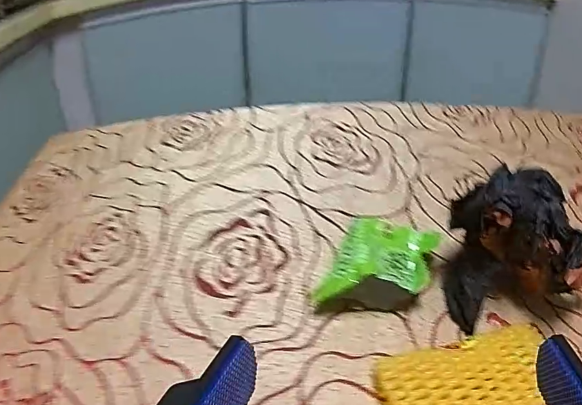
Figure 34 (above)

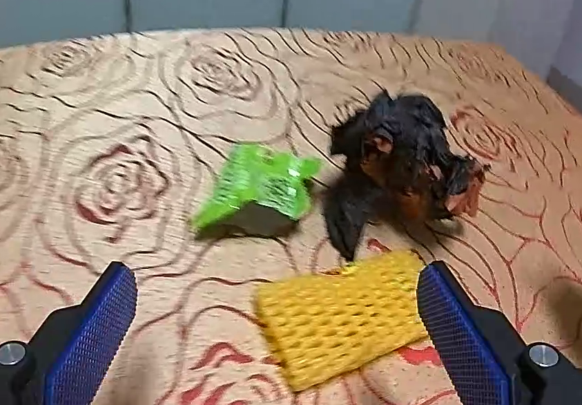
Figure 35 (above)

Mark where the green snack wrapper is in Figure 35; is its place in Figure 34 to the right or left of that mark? Right
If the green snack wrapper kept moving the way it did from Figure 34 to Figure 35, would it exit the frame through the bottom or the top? The top
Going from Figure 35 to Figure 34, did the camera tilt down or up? Up
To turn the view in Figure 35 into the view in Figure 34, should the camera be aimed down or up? Up
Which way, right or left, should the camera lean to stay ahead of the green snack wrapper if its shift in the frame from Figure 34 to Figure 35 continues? Left
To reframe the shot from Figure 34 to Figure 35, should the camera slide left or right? Right
